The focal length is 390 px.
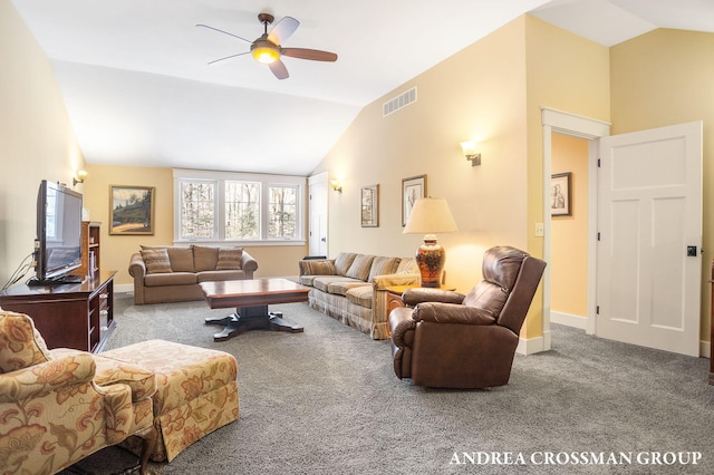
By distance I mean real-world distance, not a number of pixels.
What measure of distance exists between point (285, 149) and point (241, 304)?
4.14 metres

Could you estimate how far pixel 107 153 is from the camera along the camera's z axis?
6.78 meters

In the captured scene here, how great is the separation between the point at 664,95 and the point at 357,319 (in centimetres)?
366

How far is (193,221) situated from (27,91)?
403 cm

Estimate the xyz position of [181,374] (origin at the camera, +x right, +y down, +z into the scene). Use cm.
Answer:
(-87, 68, 193)

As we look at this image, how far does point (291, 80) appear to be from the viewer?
17.1 ft

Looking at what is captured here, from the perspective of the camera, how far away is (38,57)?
4.16 meters

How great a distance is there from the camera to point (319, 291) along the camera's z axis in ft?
17.1

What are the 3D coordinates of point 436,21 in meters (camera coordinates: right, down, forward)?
(0.74, -2.00, 3.62)

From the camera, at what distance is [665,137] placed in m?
3.52

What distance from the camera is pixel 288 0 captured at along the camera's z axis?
329 cm

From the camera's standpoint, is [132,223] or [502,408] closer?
[502,408]

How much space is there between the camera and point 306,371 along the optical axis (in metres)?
3.00

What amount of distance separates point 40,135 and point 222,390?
3.91m

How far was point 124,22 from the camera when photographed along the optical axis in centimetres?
375

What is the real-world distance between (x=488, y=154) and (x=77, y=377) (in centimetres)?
360

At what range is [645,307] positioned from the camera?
3.65 metres

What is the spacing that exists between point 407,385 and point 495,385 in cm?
59

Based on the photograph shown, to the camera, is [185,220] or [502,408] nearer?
[502,408]

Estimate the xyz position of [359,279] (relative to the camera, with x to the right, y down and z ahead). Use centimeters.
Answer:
(4, 57, 529)

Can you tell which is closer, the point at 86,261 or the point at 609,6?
the point at 609,6

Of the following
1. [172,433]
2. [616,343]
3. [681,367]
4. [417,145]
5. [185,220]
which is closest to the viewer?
[172,433]

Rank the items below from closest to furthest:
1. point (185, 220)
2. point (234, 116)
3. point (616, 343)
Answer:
1. point (616, 343)
2. point (234, 116)
3. point (185, 220)
